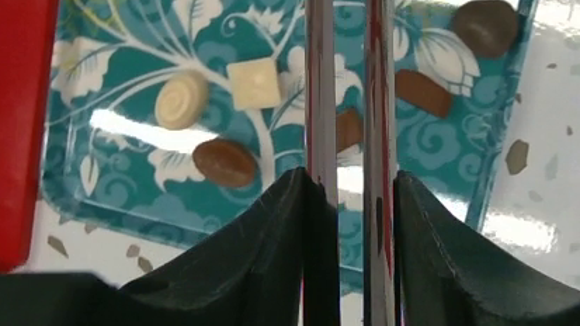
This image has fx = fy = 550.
Q: Would taping a card over the right half of the image leave the cream round at [183, 101] mostly uncovered?
A: yes
Q: If a grasp were aimed at the exact centre of this view, on which side of the gripper would the cream round at [183, 101] be, left or right?
A: left
